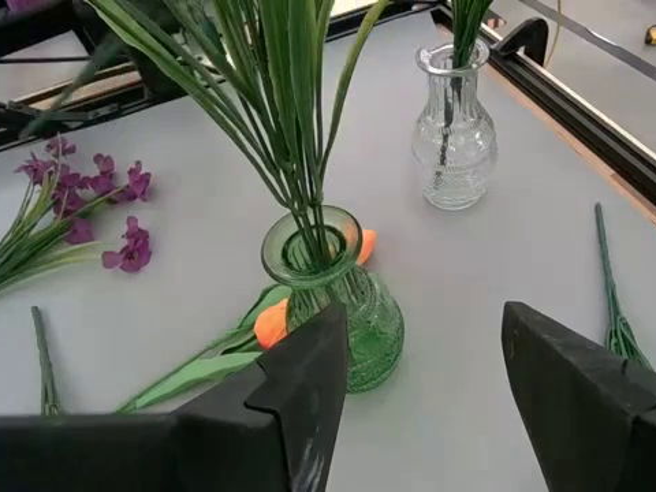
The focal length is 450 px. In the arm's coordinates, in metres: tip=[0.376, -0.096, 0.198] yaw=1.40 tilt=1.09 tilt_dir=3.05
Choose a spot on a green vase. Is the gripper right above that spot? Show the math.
Green vase: pixel (338, 280)
Spot straight below the gripper: below the image
Error right in the image: about -0.046 m
Error up in the image: about 0.074 m
Image right, in the arm's axes = (cos(yaw), sin(yaw)) = (cos(1.40), sin(1.40)) = (0.170, 0.985)
Image up, in the arm's axes = (-sin(yaw), cos(yaw)) = (-0.985, 0.170)
Move = error right * image right + error up * image up = -0.046 * (0.170, 0.985) + 0.074 * (-0.985, 0.170) = (-0.081, -0.033) m
Goal = tip + move = (0.376, -0.096) + (-0.081, -0.033) = (0.295, -0.129) m
Length of the move = sqrt((-0.081)^2 + (-0.033)^2) = 0.087 m
Lined up (within 0.02 m)? 0.087 >= 0.02, so no
